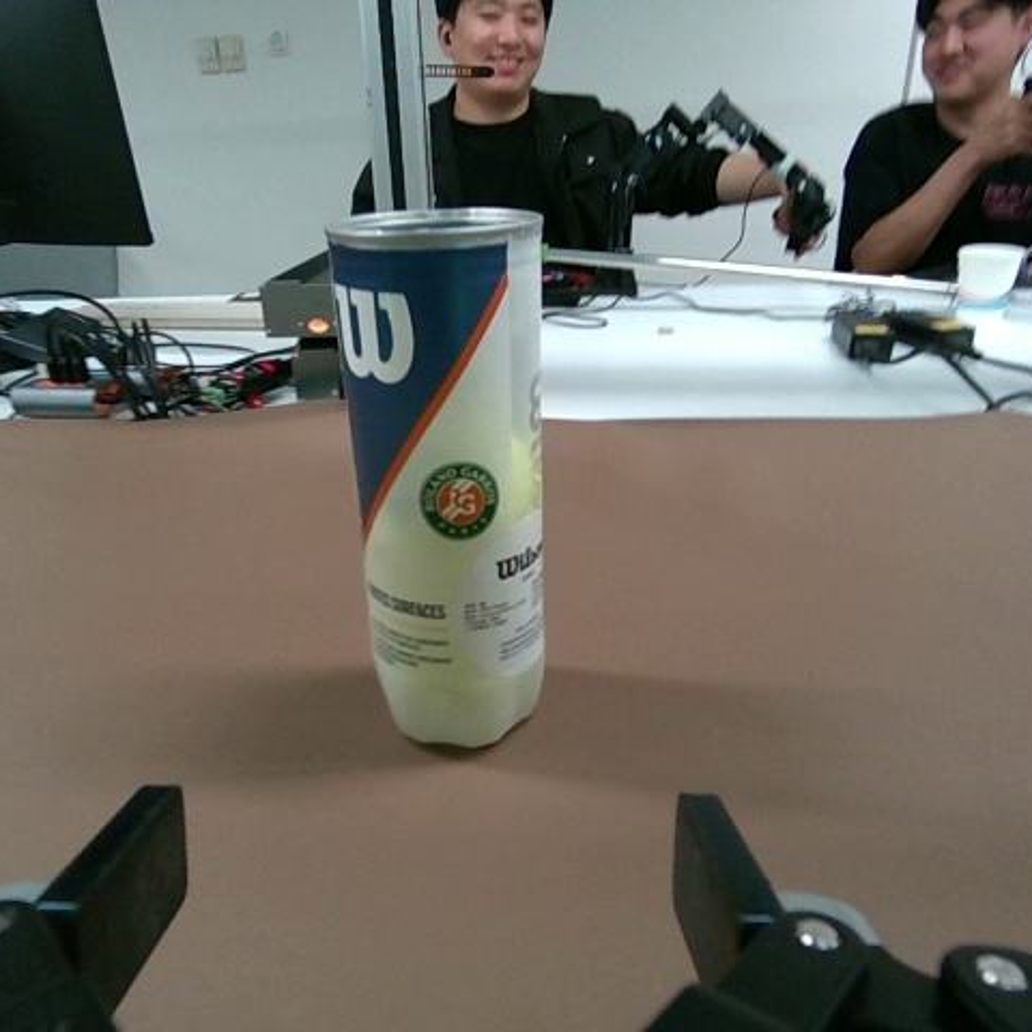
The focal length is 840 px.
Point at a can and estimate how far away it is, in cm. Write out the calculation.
Location: (446, 476)
Opposite edges: (355, 479), (540, 477)
Span in the image = √((540 − 355)² + (479 − 477)²) = 185 px
True span ≈ 6.9 cm
Depth = focal length × true span / span in the image = 840 × 6.9 / 185 = 31.3 cm
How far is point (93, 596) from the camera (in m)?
0.482
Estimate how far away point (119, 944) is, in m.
0.124
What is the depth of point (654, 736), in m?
0.354
